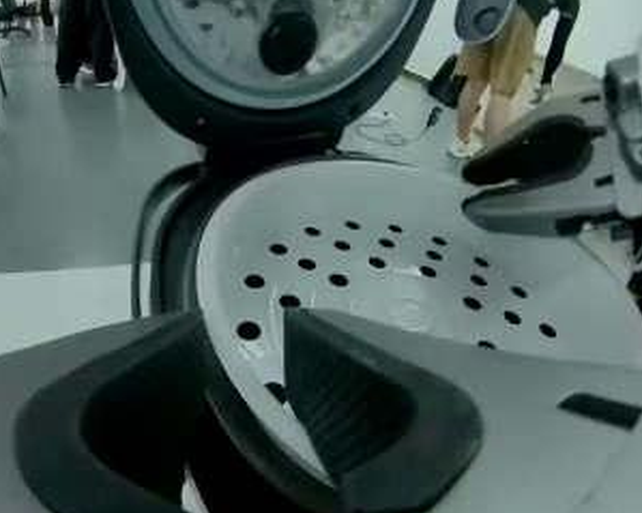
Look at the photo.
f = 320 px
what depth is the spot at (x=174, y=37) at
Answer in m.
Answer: 0.13 m
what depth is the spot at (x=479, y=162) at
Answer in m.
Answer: 0.24 m
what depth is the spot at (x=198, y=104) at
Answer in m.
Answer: 0.17 m
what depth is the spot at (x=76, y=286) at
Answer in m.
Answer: 0.31 m
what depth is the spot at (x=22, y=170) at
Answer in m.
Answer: 1.09 m
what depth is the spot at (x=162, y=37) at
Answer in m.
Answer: 0.13 m
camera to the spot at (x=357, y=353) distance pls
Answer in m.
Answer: 0.10 m
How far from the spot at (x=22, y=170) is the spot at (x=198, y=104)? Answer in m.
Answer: 1.63 m
